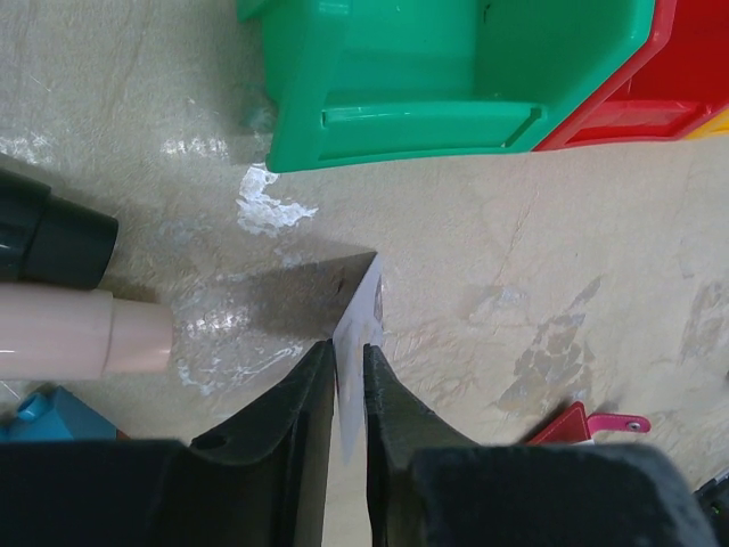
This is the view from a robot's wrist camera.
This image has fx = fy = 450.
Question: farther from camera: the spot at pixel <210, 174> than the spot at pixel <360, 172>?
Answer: no

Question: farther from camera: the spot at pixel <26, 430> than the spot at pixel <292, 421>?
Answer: yes

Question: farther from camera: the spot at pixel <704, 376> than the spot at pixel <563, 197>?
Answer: yes

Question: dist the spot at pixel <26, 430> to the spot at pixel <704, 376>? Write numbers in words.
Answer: fifty-five centimetres

